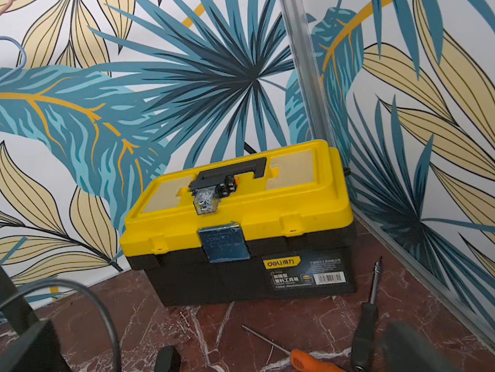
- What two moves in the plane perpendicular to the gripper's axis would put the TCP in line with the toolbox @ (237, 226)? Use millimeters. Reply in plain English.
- It's 27 millimetres right and 207 millimetres down in the gripper's frame.
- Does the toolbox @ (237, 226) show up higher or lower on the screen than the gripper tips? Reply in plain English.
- In the frame, the toolbox @ (237, 226) appears higher than the gripper tips.
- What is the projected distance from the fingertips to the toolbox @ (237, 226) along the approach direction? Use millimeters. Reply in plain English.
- 306 millimetres more.
